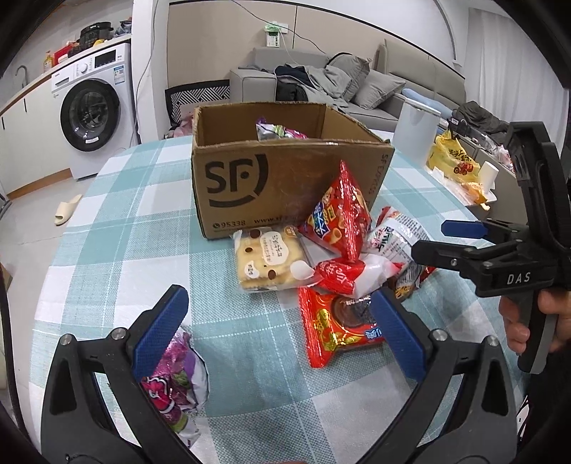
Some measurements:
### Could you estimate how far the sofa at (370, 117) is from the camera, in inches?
about 52.6 inches

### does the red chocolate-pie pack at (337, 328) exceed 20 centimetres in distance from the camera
no

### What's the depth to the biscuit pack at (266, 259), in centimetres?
about 18.4 centimetres

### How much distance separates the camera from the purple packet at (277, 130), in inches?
about 8.1 inches

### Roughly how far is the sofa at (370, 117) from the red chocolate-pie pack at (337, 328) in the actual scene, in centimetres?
about 157.5 centimetres

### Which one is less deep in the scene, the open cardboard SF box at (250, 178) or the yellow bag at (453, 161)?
the open cardboard SF box

